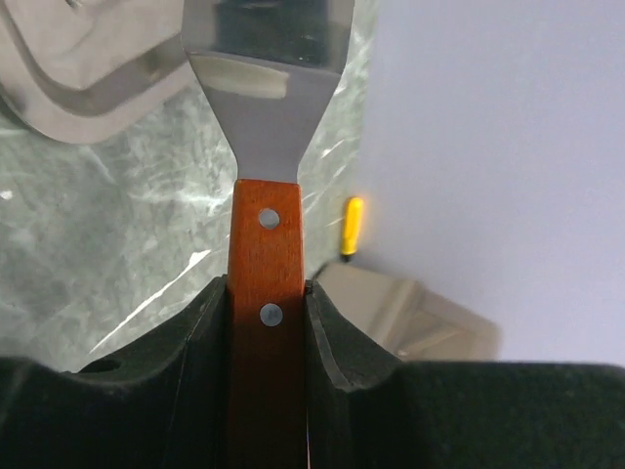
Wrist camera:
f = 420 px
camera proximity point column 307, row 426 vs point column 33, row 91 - Point column 307, row 426.
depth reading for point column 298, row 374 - 115 millimetres.
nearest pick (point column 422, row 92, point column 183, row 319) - Point column 183, row 319.
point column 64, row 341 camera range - 196 millimetres.
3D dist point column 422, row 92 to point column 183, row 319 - 409 millimetres.
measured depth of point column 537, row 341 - 541 millimetres.
